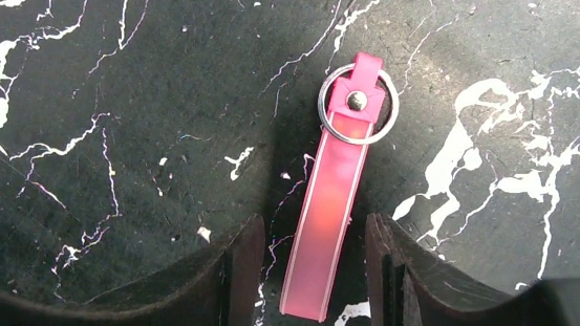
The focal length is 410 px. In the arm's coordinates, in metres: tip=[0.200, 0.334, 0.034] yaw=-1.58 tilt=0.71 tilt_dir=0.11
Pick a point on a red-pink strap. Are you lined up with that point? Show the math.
Red-pink strap: pixel (339, 163)
Spot straight below the gripper: (316, 214)
Gap right in the picture ≈ 0.008 m
Gap up in the picture ≈ 0.020 m
Picture right, in the arm's axes = (cos(yaw), sin(yaw)) = (cos(-1.58), sin(-1.58)) = (-0.009, -1.000)
Picture up, in the arm's axes = (-sin(yaw), cos(yaw)) = (1.000, -0.009)
Move = gap right × picture right + gap up × picture up = 0.008 × (-0.009, -1.000) + 0.020 × (1.000, -0.009) = (0.020, -0.008) m
Goal = tip + move = (0.200, 0.334) + (0.020, -0.008) = (0.220, 0.326) m
Length of the move = √(0.020² + (-0.008)²) = 0.022 m
Lined up (within 0.02 m)? 0.022 ≥ 0.02, so no
